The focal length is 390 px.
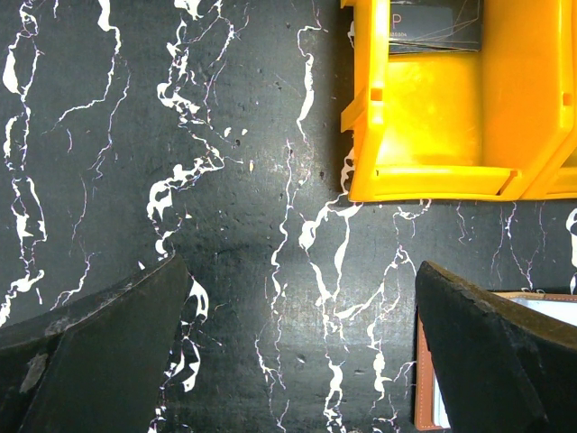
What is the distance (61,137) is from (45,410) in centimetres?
24.1

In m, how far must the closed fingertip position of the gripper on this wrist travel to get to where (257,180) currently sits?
0.139

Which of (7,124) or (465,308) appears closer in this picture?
(465,308)

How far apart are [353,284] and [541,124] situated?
0.159 metres

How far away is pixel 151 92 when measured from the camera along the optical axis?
0.892 feet

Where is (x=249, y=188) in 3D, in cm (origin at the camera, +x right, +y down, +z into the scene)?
(-2.7, -1.9, 27.8)

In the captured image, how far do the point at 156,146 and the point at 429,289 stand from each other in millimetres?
212

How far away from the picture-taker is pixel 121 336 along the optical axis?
0.099 m

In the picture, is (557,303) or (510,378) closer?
(510,378)

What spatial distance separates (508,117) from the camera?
0.848 ft

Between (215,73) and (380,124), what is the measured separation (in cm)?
13.2

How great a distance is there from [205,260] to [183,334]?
54mm

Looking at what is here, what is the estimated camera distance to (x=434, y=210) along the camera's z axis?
29.0 centimetres

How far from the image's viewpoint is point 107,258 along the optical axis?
27.1 centimetres

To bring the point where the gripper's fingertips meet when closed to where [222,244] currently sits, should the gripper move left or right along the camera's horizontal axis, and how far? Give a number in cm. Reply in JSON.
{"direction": "left", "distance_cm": 5.0}

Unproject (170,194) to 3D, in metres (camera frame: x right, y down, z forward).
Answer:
(-0.081, -0.015, 0.274)

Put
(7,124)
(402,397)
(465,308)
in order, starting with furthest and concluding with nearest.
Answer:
(402,397) → (7,124) → (465,308)

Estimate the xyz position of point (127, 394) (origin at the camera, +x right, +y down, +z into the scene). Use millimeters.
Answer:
(-42, 47, 103)

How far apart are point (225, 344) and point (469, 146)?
0.231 metres

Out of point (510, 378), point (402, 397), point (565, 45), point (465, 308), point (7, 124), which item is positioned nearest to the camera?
point (510, 378)

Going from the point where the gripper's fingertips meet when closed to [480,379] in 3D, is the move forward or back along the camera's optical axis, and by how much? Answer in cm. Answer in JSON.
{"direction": "back", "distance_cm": 5.7}

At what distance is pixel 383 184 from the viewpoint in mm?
243

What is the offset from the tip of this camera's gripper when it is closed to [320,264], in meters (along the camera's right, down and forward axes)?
(0.020, 0.016, 0.134)

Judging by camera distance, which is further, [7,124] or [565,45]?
[7,124]

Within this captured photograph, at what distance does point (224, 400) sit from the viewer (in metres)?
0.279

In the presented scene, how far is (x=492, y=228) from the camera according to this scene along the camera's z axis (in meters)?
0.294

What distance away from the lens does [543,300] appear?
28.6 cm
